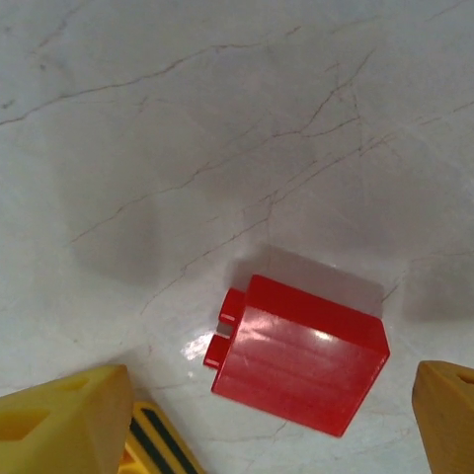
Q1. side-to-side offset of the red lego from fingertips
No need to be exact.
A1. Right: 7 mm

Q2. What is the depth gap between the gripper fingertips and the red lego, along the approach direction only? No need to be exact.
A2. 6 mm

